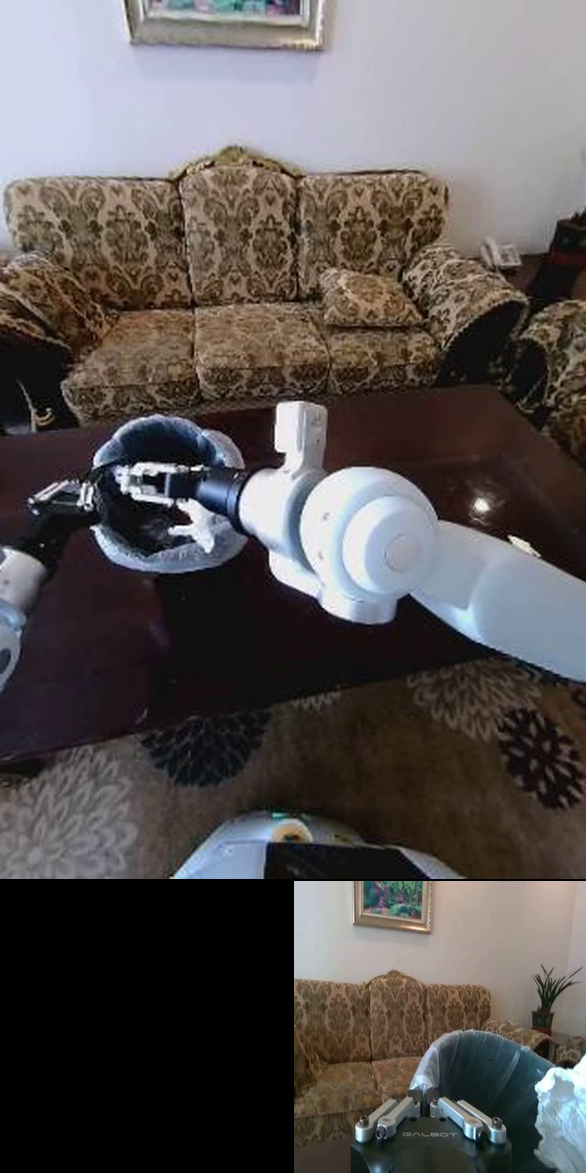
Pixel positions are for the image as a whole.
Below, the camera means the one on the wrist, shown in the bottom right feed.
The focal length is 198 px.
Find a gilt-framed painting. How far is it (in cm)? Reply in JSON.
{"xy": [393, 904], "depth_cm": 199.2}
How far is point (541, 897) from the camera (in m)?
2.614
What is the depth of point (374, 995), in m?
1.772
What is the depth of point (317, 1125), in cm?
104.7
